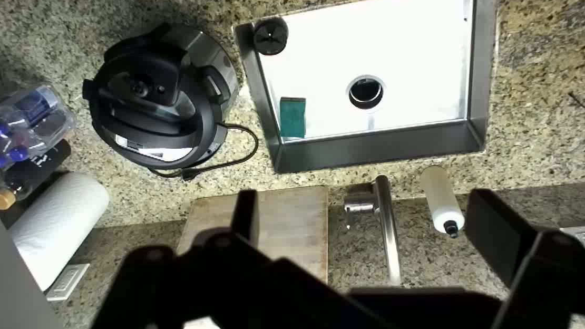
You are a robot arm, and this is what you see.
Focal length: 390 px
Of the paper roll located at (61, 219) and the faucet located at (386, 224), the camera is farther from the paper roll.
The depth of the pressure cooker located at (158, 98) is 25.5 inches.
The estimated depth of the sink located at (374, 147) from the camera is 40.7 inches.
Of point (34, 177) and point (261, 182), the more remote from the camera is point (261, 182).
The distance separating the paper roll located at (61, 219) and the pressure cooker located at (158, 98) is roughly 19.8 inches.
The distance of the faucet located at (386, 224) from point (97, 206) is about 30.8 inches.
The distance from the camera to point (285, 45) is 37.7 inches.
